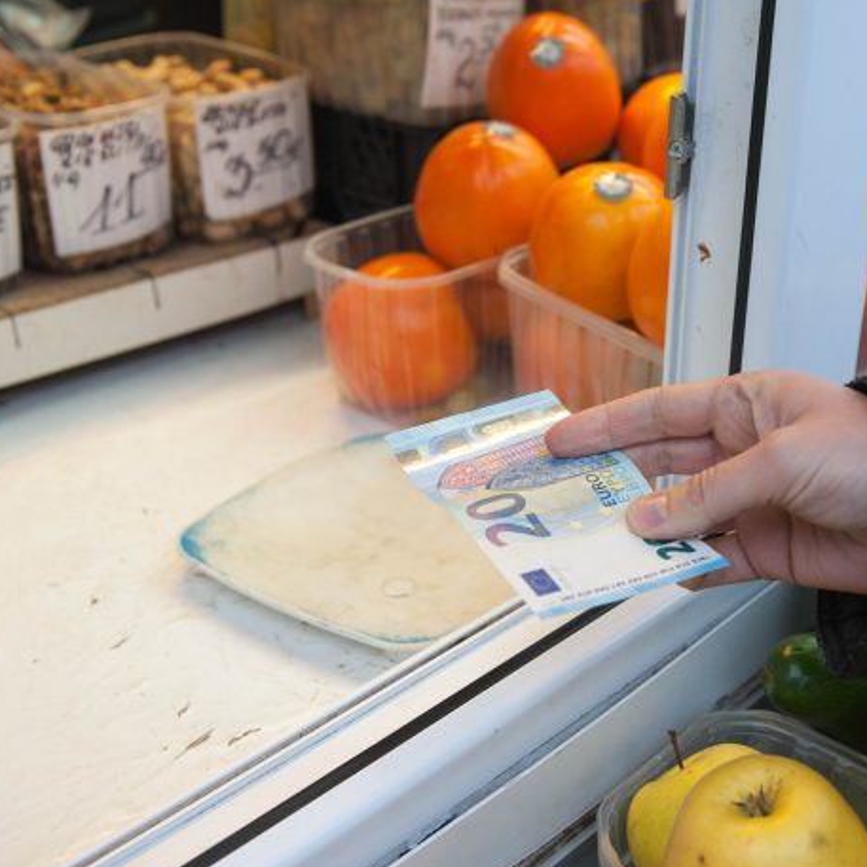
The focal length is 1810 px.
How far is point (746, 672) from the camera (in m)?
0.86
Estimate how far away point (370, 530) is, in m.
0.86
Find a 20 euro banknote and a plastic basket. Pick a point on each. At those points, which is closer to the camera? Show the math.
20 euro banknote: pixel (543, 505), depth ≈ 68.6 cm
Plastic basket: pixel (406, 325), depth ≈ 92.6 cm
Comparison: 68.6 < 92.6
Closer to the camera: 20 euro banknote
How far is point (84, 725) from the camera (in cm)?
72.9
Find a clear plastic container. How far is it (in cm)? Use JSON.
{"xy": [74, 152], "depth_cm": 93.2}
